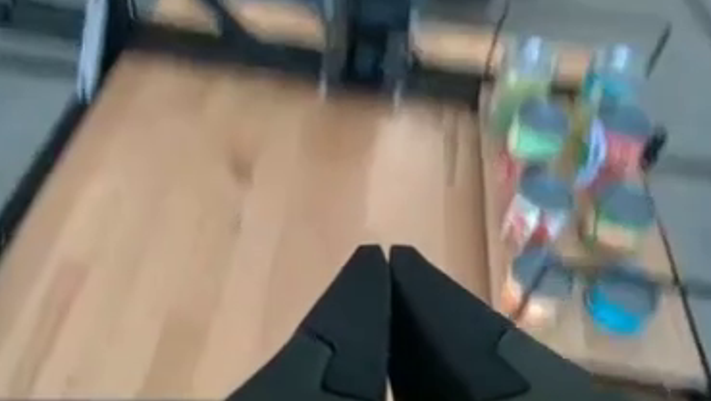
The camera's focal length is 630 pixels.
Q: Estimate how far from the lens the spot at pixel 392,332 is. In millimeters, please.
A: 88 mm
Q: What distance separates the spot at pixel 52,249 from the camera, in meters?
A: 0.654 m
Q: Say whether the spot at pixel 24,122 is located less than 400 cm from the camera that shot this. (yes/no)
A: Yes
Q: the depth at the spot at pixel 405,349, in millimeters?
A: 87 mm
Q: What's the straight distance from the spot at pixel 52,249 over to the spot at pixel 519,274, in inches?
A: 19.3 in
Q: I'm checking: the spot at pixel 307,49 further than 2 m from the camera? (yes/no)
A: No
